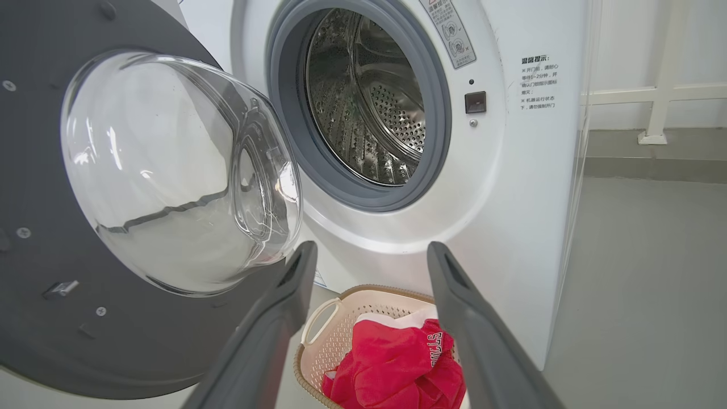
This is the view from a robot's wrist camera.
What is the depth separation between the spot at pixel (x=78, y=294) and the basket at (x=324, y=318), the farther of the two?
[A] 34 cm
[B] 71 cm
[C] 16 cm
[A]
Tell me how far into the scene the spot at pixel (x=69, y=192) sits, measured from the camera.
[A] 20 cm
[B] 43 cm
[A]
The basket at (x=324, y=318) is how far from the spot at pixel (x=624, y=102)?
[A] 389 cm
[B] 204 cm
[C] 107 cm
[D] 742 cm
[C]
